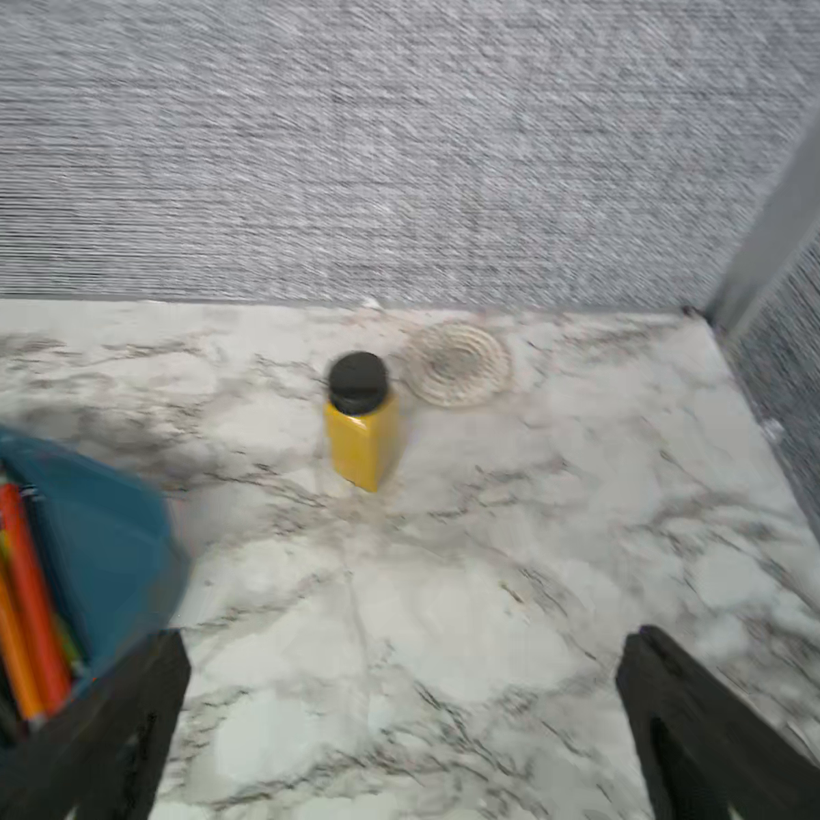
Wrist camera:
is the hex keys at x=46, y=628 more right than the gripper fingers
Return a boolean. false
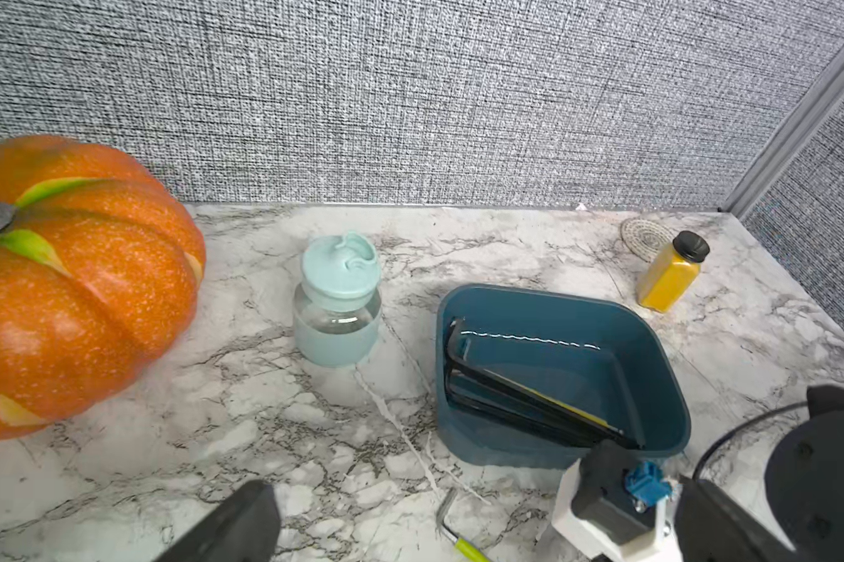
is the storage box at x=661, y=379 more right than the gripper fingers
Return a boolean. true
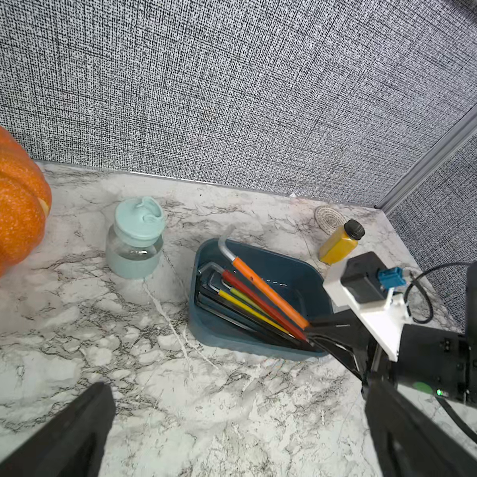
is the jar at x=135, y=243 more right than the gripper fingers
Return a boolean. false
